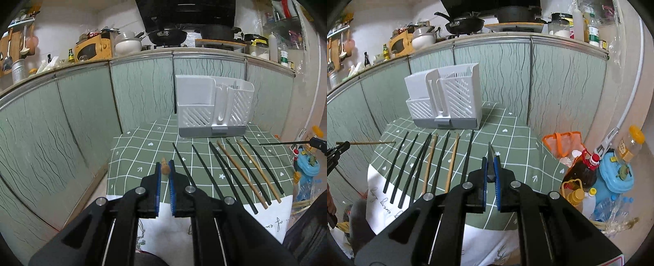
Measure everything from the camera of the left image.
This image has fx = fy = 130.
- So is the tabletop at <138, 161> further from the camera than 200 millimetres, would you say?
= Yes
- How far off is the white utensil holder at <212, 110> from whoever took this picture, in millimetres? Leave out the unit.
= 332
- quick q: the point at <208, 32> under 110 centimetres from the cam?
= Yes
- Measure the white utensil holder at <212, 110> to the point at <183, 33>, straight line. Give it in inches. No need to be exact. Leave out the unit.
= 33
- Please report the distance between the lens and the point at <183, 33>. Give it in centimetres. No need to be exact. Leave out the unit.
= 73
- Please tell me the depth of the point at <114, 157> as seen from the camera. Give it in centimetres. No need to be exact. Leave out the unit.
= 35
